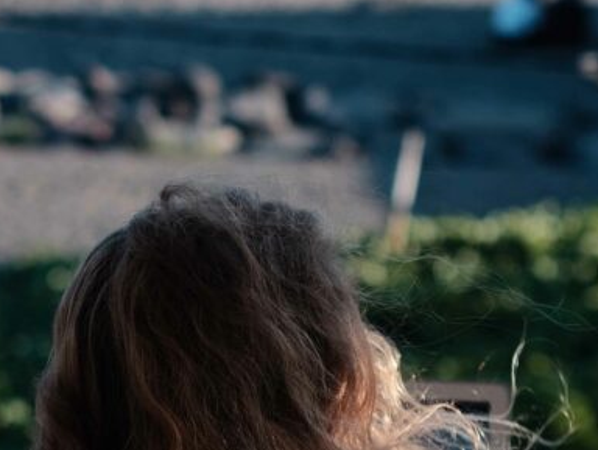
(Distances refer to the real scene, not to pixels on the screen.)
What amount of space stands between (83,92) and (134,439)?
1057cm

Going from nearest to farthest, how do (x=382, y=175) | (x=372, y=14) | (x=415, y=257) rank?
1. (x=415, y=257)
2. (x=382, y=175)
3. (x=372, y=14)

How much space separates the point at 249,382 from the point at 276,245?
0.11 m

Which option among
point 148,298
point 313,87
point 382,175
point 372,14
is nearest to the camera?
point 148,298

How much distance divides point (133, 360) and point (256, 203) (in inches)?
6.9

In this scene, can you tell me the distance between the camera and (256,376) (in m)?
1.27

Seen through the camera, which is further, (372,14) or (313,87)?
(372,14)

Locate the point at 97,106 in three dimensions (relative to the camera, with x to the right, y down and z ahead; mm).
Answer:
(-1381, -809, 11286)

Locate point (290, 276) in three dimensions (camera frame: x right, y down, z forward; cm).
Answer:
(-1, 4, 130)

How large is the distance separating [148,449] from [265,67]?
37.3ft

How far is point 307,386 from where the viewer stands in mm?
1286

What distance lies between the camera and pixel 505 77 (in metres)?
12.3

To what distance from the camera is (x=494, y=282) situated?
605 cm

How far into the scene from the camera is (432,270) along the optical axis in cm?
649

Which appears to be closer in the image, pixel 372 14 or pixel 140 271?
pixel 140 271

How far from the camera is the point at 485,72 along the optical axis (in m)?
12.5

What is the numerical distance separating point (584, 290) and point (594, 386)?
0.84m

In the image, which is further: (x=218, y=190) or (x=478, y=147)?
(x=478, y=147)

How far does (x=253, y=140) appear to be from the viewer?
10580 mm

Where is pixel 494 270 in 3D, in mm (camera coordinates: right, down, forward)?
(769, 178, 6475)

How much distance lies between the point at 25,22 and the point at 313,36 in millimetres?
2359

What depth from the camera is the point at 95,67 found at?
1212 centimetres

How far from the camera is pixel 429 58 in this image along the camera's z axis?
12816 mm
